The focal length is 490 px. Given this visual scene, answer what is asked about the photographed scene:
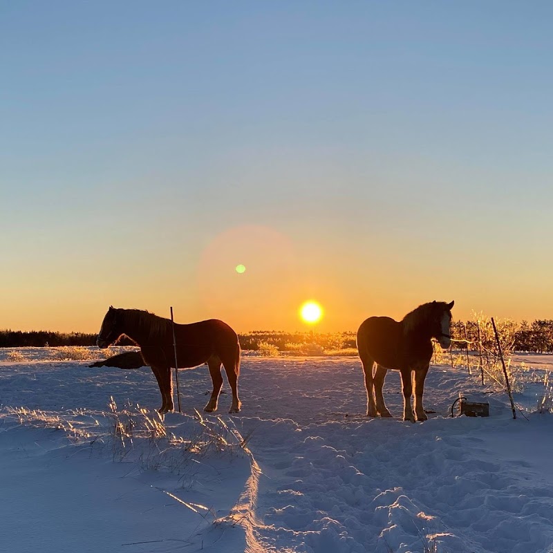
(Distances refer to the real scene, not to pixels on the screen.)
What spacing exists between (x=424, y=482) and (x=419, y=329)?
433cm

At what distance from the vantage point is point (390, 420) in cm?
938

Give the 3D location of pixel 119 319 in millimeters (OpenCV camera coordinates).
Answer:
(-3558, 962, 11008)

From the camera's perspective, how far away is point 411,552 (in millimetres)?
3721

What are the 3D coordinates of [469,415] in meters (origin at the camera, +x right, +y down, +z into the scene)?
(3.65, 2.63, 9.19)

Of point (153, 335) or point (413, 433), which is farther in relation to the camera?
point (153, 335)

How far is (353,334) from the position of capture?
55.5 m

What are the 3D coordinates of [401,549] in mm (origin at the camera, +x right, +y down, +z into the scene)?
(968, 2116, 3775)

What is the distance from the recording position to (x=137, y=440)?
6.23 meters

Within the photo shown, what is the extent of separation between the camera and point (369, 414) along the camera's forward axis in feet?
34.1

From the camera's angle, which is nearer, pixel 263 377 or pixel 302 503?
pixel 302 503

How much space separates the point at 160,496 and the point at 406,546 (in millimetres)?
2164

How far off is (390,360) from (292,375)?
7099mm

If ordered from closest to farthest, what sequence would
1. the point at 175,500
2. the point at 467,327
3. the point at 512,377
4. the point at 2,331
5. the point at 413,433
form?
the point at 175,500, the point at 413,433, the point at 512,377, the point at 467,327, the point at 2,331

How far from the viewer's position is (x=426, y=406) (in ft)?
38.1

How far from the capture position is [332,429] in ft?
28.6

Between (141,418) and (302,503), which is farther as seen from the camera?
(141,418)

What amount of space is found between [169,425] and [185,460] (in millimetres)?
2667

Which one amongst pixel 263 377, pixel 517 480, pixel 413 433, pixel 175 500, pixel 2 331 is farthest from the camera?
pixel 2 331

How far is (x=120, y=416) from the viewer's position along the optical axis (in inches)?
335

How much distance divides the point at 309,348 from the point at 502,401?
68.3 feet

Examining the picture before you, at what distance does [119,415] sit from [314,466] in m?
3.90

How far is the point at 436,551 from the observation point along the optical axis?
139 inches
